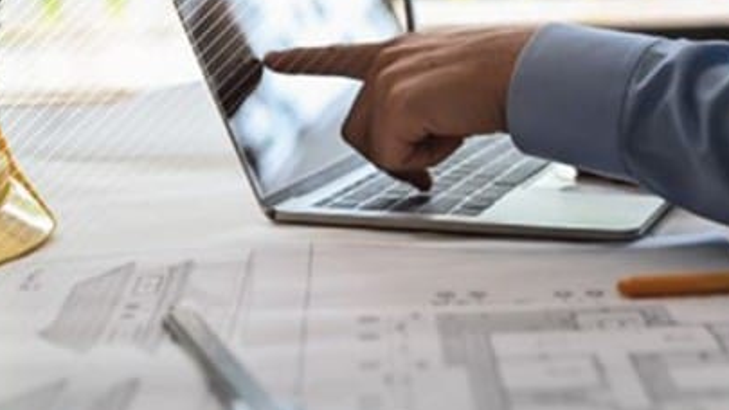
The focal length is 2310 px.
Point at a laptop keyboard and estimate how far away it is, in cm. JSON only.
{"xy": [449, 182], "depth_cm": 138.1}
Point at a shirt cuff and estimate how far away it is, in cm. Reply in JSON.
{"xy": [575, 96], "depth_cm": 125.2}
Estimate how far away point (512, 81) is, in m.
1.268
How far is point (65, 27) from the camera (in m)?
1.340
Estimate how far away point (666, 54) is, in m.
1.240
